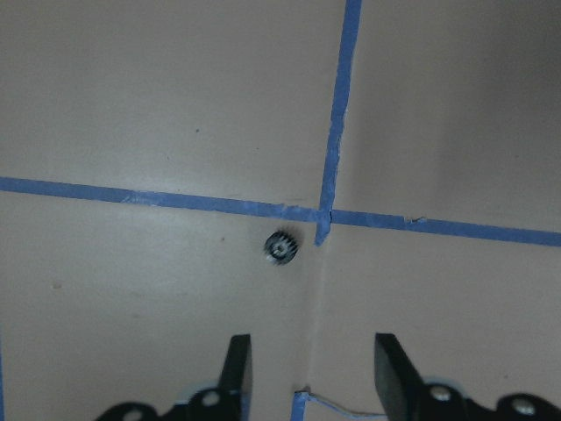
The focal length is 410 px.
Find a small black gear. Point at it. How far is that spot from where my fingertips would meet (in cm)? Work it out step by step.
Where the fingertips would meet: pixel (313, 360), depth ≈ 16.0 cm
Small black gear: pixel (281, 246), depth ≈ 28.8 cm
Ahead = object depth − fingertip depth = 28.8 − 16.0 = 12.8 cm
Right of the fingertips ≈ -1.4 cm
Down from the fingertips ≈ -3.3 cm
Distance = √(ahead² + right² + down²) = √(12.8² + (-1.4)² + (-3.3)²) = 13.3 cm
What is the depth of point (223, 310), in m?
0.301
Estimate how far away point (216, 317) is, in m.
0.302
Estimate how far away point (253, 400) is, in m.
0.316
